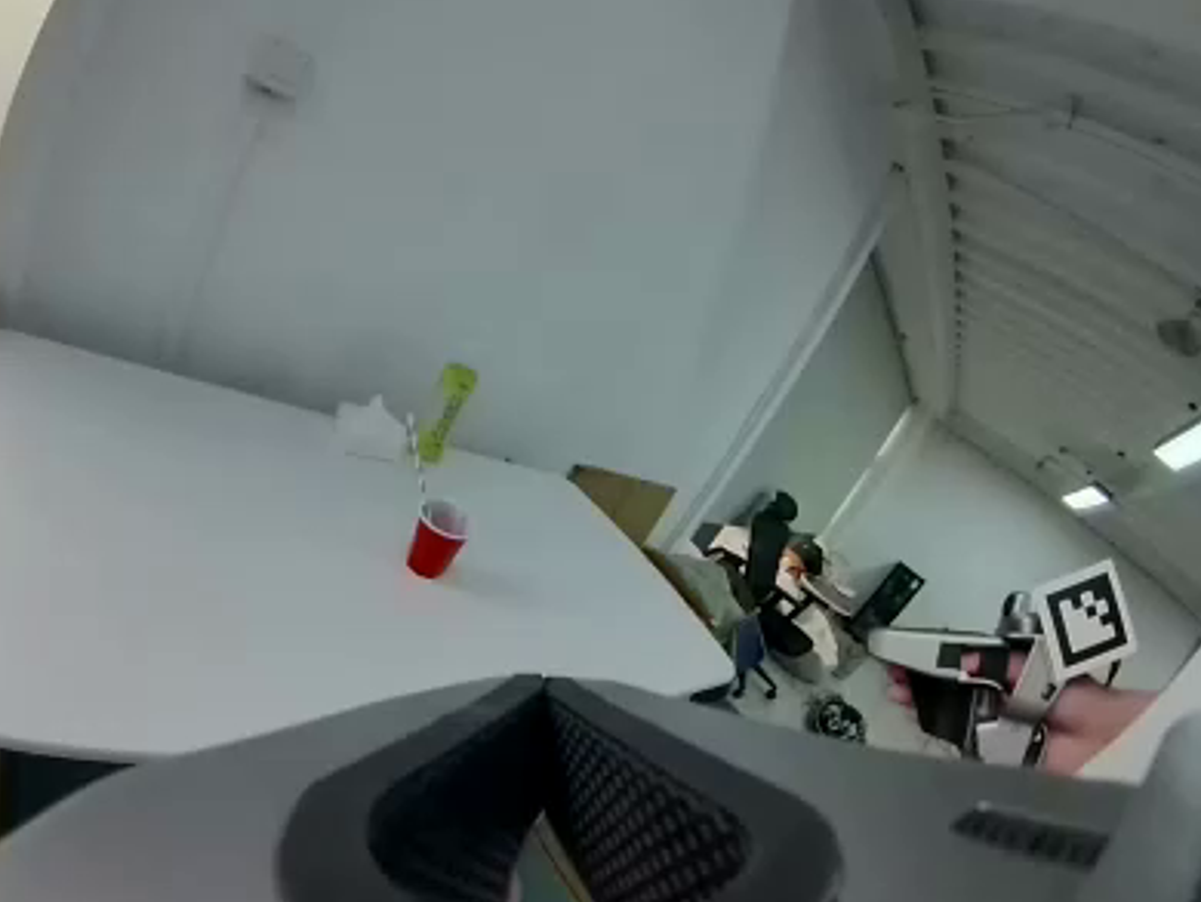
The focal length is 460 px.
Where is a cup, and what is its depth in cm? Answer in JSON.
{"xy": [441, 524], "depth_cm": 55.3}
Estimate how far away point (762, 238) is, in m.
1.291
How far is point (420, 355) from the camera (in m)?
0.920
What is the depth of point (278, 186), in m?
0.613
